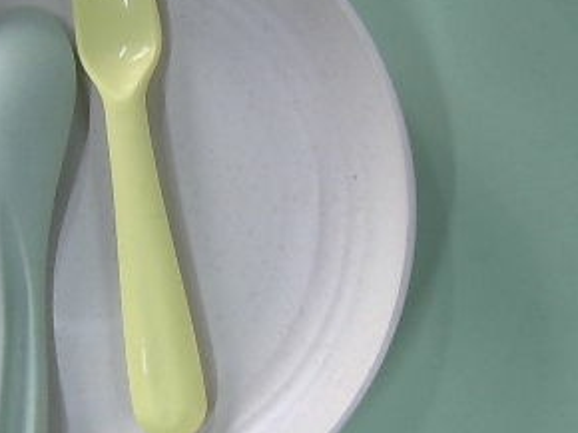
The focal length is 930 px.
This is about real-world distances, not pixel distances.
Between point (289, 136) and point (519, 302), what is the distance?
3.35 inches

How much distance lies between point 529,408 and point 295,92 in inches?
4.64

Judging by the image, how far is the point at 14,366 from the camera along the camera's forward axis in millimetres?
278

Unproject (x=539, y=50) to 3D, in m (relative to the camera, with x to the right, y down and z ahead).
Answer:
(0.075, -0.049, 0.279)

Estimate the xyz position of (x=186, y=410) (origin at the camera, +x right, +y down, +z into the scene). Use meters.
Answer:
(-0.030, 0.057, 0.272)

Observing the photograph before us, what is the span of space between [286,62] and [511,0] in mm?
70

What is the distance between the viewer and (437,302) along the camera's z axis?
0.920 feet

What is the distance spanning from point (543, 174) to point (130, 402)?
0.466 feet

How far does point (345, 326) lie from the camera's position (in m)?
0.269

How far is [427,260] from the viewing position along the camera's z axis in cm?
28.1

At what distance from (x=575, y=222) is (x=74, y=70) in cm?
15.7

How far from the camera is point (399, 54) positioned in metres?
0.282

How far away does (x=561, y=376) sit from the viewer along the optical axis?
278 millimetres

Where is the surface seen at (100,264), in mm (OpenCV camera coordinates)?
(-58, 15, 282)

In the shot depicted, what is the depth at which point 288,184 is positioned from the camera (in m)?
0.278

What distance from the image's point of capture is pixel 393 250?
0.260 m

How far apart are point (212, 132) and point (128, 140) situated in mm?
25

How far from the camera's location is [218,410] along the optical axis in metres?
0.277
